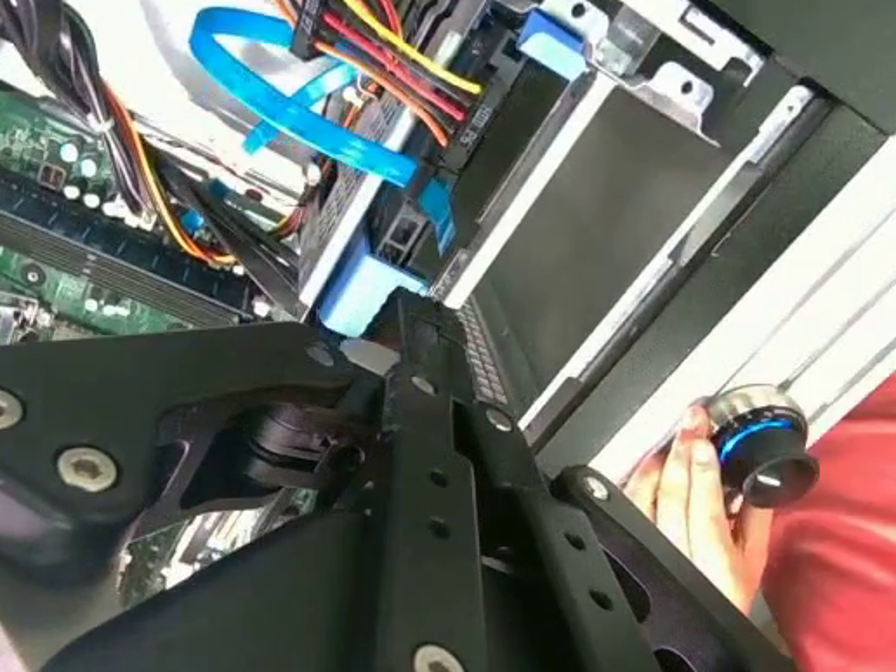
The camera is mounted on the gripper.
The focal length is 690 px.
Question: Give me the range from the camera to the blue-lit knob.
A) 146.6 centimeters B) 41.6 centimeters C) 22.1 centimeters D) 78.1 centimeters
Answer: B

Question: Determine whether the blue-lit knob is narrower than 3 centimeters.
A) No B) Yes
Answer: A

